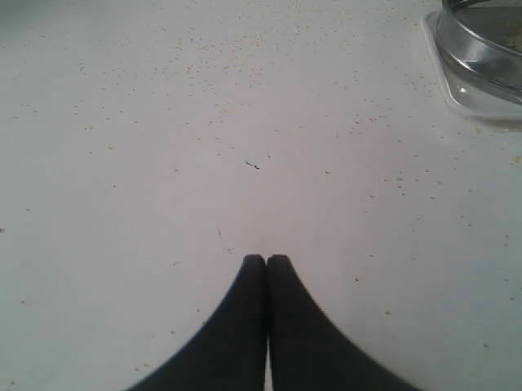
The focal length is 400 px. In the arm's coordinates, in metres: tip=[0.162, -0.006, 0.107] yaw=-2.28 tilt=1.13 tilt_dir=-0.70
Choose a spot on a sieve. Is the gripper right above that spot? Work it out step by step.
Sieve: at (480, 41)
Going straight down, the gripper lands: below the picture
Offset right in the picture ≈ 0.179 m
Offset up in the picture ≈ 0.255 m
Picture right, in the arm's axes = (cos(yaw), sin(yaw)) = (cos(-2.28), sin(-2.28)) = (-0.651, -0.759)
Picture up, in the arm's axes = (-sin(yaw), cos(yaw)) = (0.759, -0.651)
Move = offset right · picture right + offset up · picture up = 0.179 · (-0.651, -0.759) + 0.255 · (0.759, -0.651) = (0.077, -0.302) m
Target = tip + move = (0.162, -0.006) + (0.077, -0.302) = (0.239, -0.308) m
Distance to move = √(0.077² + (-0.302)²) = 0.312 m
Lined up (within 0.02 m)? 0.312 ≥ 0.02, so no
